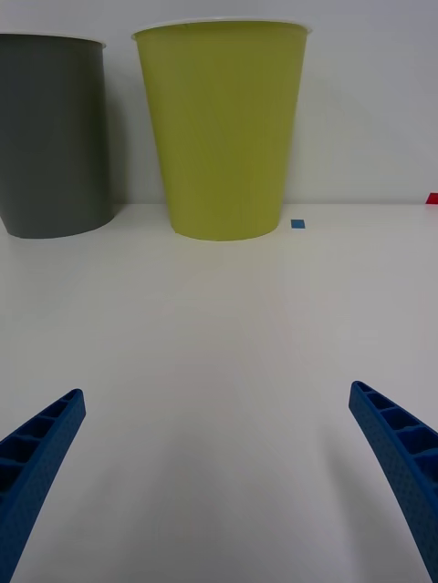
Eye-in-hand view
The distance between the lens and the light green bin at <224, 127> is 38.9 centimetres.
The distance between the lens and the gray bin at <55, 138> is 43.7 centimetres.
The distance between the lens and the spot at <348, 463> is 18.6 centimetres.
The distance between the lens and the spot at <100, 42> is 44.6 centimetres.
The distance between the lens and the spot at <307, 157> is 57.1 centimetres.
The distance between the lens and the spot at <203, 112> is 38.2 centimetres.
